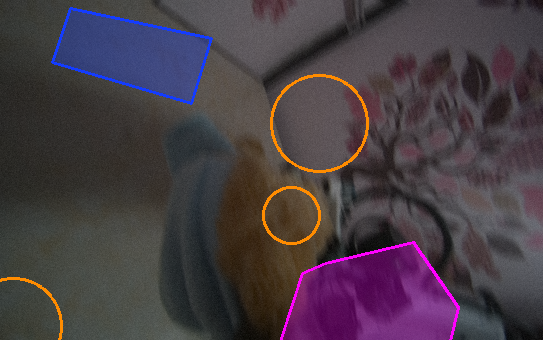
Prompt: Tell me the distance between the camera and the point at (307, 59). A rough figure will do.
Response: Maybe 80 cm.

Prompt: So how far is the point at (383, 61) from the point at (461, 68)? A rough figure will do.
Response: It comes to 22 cm.

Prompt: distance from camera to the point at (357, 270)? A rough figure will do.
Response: Roughly 31 cm.

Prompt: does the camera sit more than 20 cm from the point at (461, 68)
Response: Yes

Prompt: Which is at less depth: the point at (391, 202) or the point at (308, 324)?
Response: The point at (308, 324) is nearer.

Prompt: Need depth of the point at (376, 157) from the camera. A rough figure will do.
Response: Looks like 70 cm.

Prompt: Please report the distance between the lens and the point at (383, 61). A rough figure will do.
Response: Looks like 69 cm.

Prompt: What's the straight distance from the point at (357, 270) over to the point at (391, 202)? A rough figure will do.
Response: Estimated: 47 cm.

